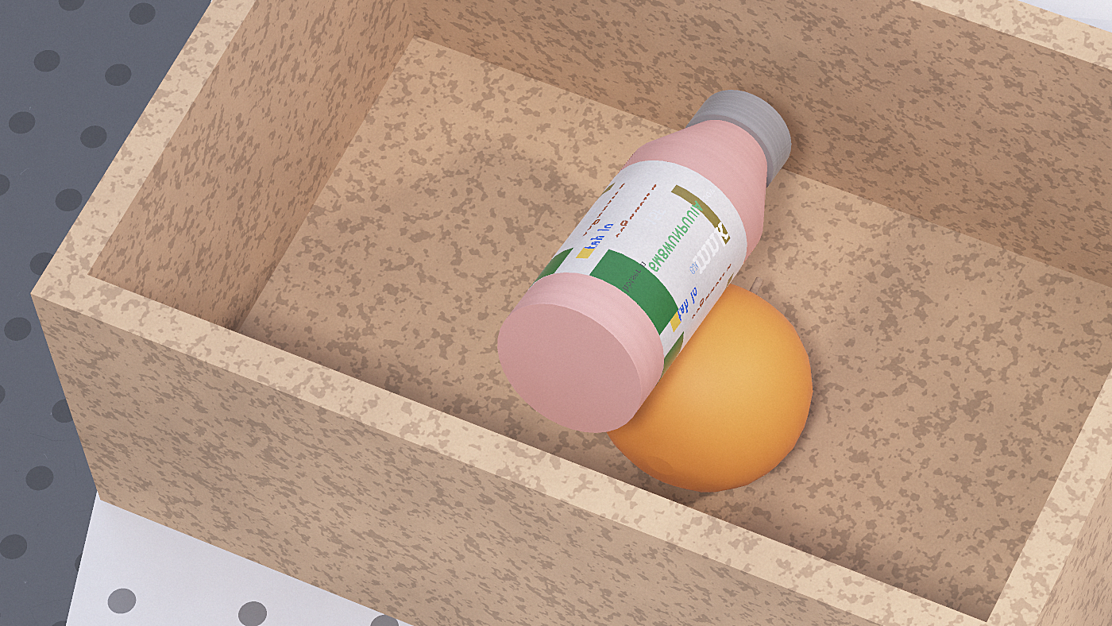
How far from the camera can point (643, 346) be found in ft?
4.387

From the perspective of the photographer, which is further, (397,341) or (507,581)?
(397,341)

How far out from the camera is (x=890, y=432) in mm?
1444

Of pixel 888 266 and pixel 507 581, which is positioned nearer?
pixel 507 581

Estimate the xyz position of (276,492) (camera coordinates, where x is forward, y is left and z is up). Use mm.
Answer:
(1392, 81, -52)

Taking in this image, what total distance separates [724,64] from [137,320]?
0.217 metres

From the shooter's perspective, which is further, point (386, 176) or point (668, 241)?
point (386, 176)

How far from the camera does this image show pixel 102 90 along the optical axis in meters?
2.648

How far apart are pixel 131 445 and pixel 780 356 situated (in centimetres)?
19.2

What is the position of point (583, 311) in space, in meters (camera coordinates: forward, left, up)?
(1.331, -0.008, 0.001)

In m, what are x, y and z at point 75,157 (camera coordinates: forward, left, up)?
(2.626, 0.263, 0.085)

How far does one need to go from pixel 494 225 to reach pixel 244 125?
10.3cm

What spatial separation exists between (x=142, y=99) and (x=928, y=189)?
4.027 ft

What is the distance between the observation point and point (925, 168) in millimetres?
1456

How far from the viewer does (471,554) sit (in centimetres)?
136.5

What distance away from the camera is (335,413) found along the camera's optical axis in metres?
1.328

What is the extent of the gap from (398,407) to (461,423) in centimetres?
1.9

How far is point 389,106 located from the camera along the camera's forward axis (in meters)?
1.521

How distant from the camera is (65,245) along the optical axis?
136.4 centimetres

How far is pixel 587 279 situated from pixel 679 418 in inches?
2.75

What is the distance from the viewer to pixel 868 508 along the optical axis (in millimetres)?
1431
